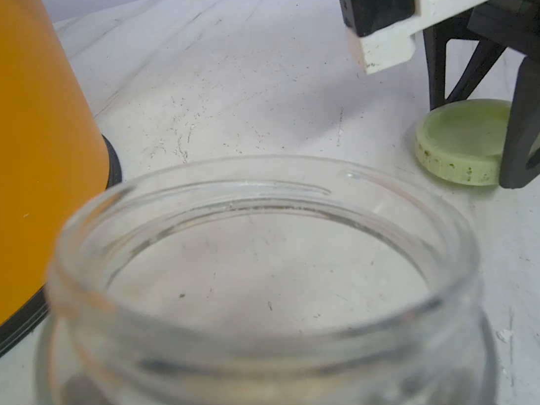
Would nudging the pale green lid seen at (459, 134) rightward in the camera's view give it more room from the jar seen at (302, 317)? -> Yes.
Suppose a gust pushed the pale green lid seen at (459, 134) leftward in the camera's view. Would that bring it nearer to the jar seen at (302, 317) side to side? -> Yes.
